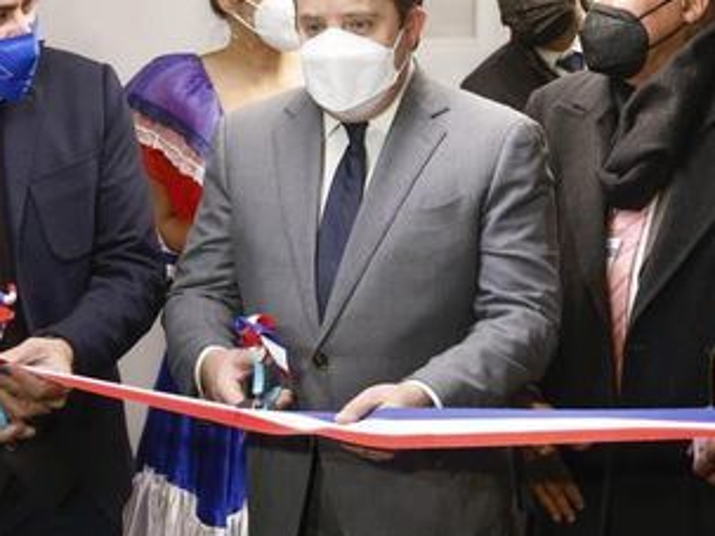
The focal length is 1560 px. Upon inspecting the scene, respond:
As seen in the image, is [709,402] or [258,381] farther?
[709,402]

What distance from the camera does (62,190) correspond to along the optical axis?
9.77 ft

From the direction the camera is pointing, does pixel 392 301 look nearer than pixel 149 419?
Yes

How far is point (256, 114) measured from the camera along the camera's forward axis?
9.10 feet

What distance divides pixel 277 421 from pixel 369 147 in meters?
0.53

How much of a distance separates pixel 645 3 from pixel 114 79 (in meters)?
1.10

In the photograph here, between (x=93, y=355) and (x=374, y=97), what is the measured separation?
29.9 inches

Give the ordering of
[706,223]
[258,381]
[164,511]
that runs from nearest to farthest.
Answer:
1. [258,381]
2. [706,223]
3. [164,511]

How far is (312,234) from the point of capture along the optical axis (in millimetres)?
2612

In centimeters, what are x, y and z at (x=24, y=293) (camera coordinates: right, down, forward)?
(-62, 5, 296)

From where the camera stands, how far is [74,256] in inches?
118

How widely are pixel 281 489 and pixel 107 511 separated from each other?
0.55 meters

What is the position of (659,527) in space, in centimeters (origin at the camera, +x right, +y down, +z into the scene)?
(61, 52, 309)

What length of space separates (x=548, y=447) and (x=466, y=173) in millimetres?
741

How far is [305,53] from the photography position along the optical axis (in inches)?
102

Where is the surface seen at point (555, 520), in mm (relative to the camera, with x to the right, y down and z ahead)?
(407, 518, 3178)

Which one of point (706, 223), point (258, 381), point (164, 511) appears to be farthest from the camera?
point (164, 511)

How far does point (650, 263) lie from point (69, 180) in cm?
114

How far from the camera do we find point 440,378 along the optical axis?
247 cm

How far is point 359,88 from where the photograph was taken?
2.58 meters

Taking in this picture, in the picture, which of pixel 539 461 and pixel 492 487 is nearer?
pixel 492 487

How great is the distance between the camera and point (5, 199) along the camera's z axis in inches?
116

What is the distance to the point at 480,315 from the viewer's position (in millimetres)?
2612
